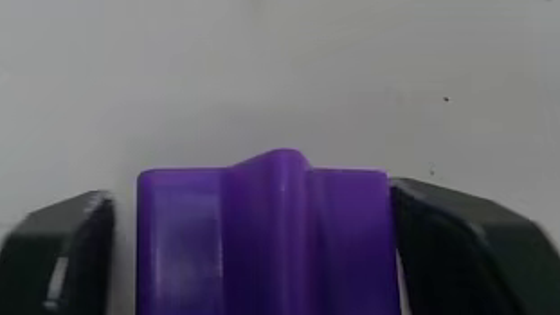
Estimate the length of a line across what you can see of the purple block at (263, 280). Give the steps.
Physical span ≈ 3.2 cm
Edges: (137, 280), (397, 280)
Apparent span = 397 - 137 = 260 px
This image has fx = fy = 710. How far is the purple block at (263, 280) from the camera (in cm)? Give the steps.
Distance = focal length · physical span / apparent span = 710 · 3.2 / 260 = 8.7 cm
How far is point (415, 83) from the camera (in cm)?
11.2
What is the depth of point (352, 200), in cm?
8.9
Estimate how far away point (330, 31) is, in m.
0.113
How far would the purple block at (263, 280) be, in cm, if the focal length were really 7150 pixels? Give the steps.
Distance = focal length · physical span / apparent span = 7150 · 3.2 / 260 = 88.0 cm
